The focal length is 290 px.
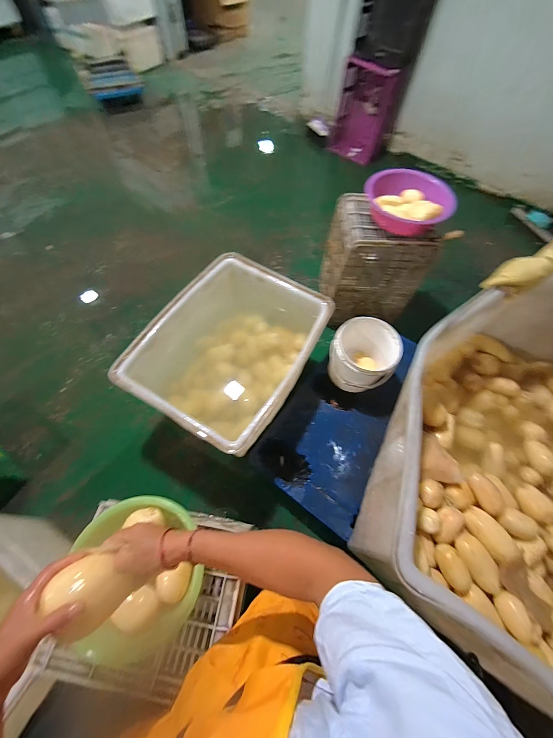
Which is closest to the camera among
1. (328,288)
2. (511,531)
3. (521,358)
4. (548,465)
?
(511,531)

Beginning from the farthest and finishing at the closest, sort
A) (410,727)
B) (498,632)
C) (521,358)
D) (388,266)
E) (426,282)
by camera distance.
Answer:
(426,282) > (388,266) > (521,358) > (498,632) > (410,727)

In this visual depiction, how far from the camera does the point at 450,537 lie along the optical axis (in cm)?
84.9

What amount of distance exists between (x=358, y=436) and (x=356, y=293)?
2.423ft

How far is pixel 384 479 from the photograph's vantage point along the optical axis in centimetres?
88.0

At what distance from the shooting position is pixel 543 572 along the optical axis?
2.880ft

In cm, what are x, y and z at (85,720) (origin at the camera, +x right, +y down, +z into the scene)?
(-62.5, 115.3, 93.9)

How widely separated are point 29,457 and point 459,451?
6.211 ft

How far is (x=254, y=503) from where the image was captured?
5.148 feet

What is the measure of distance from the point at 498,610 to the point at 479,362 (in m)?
0.845

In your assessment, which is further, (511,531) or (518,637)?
(511,531)

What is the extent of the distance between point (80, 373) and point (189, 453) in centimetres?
72.5

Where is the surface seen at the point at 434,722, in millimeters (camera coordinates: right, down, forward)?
(78, 175, 142)

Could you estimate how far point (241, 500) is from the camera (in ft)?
5.125

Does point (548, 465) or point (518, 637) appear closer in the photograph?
point (518, 637)

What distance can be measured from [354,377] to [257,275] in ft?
2.152

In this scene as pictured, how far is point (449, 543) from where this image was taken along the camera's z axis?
84.6cm

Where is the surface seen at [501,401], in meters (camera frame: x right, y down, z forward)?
(0.922, 0.131, 1.172)

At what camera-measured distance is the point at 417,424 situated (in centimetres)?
68.0

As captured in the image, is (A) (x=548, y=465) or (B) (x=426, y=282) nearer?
(A) (x=548, y=465)

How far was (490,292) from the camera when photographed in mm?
871

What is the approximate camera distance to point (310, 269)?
240.2cm

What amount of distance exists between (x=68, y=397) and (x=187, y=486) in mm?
757
